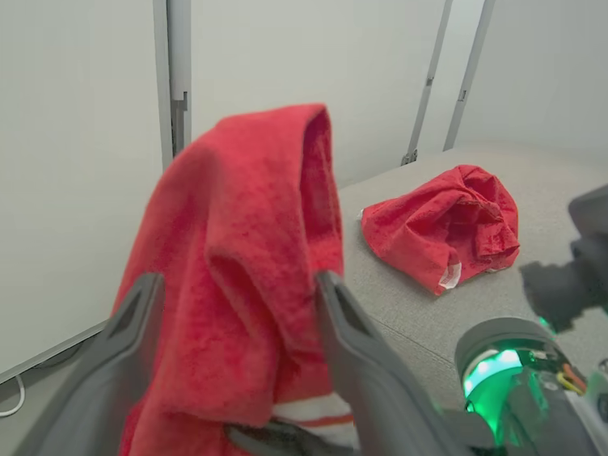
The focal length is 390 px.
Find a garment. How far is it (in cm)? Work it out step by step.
Pixel: (441, 231)
Edge pixels: (384, 261), (513, 202)
Span in the image = sqrt((513 - 384)^2 + (261 - 202)^2) = 142 px
Physical span ≈ 18.2 cm
Distance from the camera = focal length * physical span / span in the image = 390 * 18.2 / 142 = 50.0 cm
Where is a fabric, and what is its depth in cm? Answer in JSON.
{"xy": [240, 233], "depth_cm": 10.1}
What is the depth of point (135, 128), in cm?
69.2
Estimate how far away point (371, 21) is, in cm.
102.1
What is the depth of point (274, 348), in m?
0.109
